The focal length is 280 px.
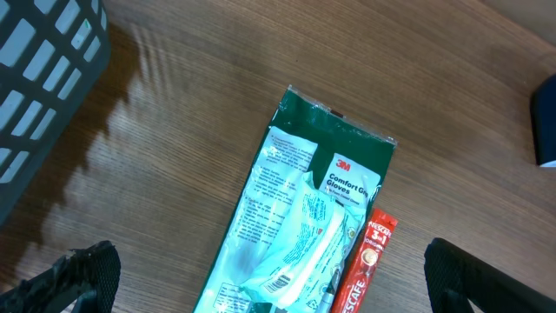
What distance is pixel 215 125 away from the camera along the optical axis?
0.959ft

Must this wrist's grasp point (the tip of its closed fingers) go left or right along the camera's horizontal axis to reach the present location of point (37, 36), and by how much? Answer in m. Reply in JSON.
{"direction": "left", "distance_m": 0.147}

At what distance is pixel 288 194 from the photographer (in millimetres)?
279

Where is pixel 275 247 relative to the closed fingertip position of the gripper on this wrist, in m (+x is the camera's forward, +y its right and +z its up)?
(0.167, -0.002, -0.050)

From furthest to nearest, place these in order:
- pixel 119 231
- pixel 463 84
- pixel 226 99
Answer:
pixel 463 84, pixel 226 99, pixel 119 231

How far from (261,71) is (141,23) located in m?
0.134

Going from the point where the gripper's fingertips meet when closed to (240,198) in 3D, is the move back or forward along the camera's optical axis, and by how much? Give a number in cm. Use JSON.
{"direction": "forward", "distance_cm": 18.0}

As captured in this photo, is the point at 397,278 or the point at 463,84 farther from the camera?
the point at 463,84

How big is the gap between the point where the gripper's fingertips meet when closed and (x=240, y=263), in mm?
181

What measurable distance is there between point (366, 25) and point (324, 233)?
0.840 ft

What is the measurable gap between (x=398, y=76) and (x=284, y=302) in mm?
284

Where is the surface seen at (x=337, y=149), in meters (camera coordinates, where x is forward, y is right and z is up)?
(0.297, 0.062, 0.007)

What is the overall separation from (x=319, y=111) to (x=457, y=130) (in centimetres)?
18.9

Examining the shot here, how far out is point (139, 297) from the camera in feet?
0.844

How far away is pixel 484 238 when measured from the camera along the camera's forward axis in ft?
1.109

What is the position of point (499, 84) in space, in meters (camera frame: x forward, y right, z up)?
(0.373, 0.295, 0.096)

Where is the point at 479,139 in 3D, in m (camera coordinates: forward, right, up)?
(0.356, 0.256, 0.022)

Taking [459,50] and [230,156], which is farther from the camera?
[459,50]

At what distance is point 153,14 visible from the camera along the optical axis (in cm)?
29.5

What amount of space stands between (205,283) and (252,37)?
10.08 inches

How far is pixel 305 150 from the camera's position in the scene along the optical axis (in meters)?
0.290

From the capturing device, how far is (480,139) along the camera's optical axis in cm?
35.6

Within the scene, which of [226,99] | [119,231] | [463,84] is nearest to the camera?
[119,231]

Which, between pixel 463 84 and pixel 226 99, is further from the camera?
pixel 463 84

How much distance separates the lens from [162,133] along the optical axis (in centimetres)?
28.1

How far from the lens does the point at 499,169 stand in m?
0.356

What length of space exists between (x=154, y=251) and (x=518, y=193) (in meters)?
0.436
